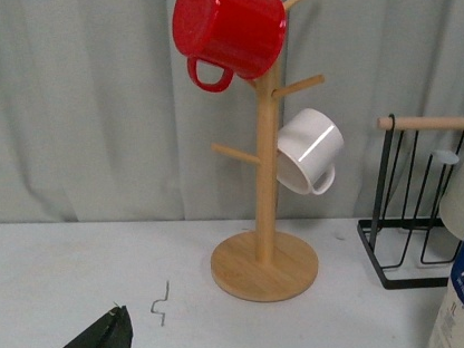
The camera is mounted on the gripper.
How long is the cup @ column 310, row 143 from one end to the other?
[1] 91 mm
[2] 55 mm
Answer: 1
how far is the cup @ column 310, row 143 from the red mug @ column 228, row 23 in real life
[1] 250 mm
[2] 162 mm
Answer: 2
